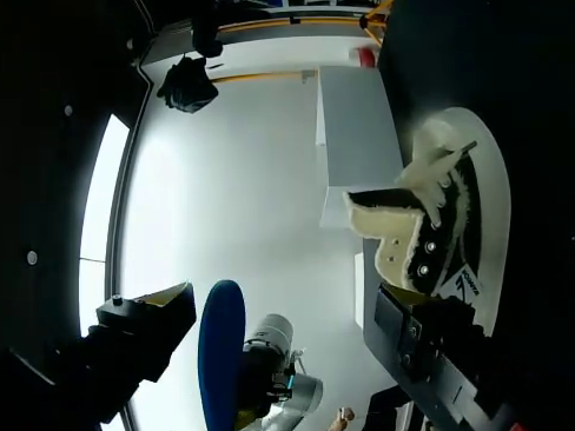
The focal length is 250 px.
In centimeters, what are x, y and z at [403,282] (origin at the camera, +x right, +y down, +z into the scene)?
(8.7, 5.1, 16.9)

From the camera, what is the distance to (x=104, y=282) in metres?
1.499

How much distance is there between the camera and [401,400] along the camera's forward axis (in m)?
1.009

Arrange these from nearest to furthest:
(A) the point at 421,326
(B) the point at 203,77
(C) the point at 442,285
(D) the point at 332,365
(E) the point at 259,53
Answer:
(A) the point at 421,326
(C) the point at 442,285
(B) the point at 203,77
(D) the point at 332,365
(E) the point at 259,53

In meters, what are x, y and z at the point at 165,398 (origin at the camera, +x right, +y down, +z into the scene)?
(-0.967, 1.486, 1.407)

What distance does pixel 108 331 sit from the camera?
0.220 feet

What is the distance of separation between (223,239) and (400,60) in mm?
1574

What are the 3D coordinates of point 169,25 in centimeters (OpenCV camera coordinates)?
(-146.8, -230.7, 211.9)

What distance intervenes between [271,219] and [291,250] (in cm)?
25.2

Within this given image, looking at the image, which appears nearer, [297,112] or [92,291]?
[92,291]

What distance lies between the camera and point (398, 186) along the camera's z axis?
20.0 cm

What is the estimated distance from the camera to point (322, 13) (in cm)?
174.3

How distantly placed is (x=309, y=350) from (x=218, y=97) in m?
2.185

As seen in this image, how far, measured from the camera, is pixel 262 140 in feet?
6.073

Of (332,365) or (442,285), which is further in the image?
(332,365)

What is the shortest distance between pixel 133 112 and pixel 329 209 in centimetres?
244.2

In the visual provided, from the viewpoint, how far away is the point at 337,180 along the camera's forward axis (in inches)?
16.08

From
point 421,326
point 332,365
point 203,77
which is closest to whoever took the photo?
point 421,326

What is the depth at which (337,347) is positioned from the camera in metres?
1.510

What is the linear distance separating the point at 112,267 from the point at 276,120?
183.0 centimetres

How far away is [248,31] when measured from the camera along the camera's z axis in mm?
1797

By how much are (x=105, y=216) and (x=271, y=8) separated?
7.524ft

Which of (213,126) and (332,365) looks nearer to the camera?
(332,365)
